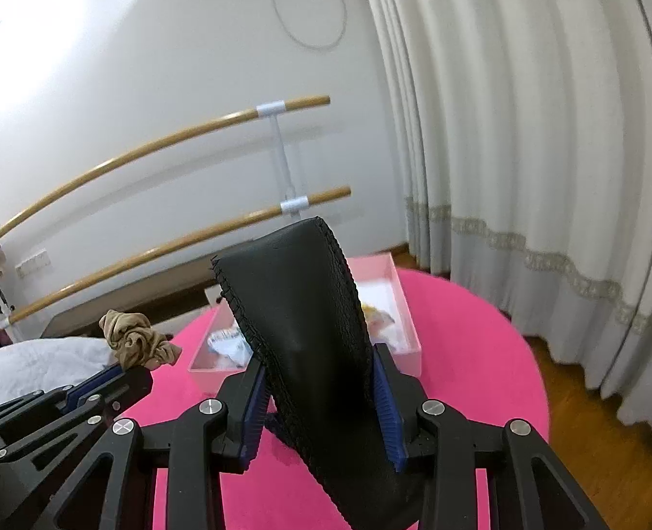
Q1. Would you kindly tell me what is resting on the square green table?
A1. The table is actually round and pink.

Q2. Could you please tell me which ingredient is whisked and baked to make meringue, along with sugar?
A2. Egg whites

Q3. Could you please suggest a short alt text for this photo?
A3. Robot gripper holding a black leather-like item

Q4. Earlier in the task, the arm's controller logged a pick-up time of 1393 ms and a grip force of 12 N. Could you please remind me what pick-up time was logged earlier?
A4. The logged pick-up time was 1393 ms.

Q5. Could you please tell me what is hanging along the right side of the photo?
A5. It is a long, pale curtain with a decorative band across it.

Q6. I need to know which is nearer the camera, the spot at [398, 479] or the spot at [233, 450].
A6. spot at [233, 450]

